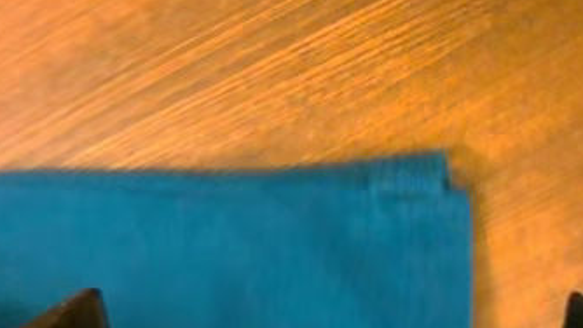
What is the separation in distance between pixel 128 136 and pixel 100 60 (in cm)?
4.6

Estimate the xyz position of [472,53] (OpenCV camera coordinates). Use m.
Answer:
(0.074, -0.045, 0.222)

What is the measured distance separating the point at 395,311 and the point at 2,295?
178mm

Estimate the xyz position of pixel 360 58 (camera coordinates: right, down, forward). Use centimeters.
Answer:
(3.0, -4.5, 23.8)

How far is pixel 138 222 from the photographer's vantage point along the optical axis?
258 mm

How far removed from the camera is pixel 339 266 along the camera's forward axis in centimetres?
22.3

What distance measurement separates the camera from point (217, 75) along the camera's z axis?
0.260m

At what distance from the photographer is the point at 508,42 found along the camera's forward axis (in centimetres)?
21.8

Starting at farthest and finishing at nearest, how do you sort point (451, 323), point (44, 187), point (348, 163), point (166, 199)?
1. point (44, 187)
2. point (166, 199)
3. point (348, 163)
4. point (451, 323)

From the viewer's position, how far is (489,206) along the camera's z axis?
0.208 meters

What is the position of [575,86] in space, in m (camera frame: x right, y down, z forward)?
(0.109, -0.030, 0.205)

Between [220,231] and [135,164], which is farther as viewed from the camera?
[135,164]

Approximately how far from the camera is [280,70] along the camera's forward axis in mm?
250

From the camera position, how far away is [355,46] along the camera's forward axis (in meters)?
0.240

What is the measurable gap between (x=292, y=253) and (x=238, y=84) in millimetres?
79

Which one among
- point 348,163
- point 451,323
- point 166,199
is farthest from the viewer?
point 166,199

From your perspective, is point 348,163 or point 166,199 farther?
point 166,199

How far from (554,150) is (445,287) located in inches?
2.55

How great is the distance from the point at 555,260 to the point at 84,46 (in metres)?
0.237

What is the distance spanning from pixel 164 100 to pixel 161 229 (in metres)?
0.059

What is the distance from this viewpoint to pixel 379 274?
0.713 ft

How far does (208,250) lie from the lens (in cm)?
24.3

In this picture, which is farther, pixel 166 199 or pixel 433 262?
pixel 166 199
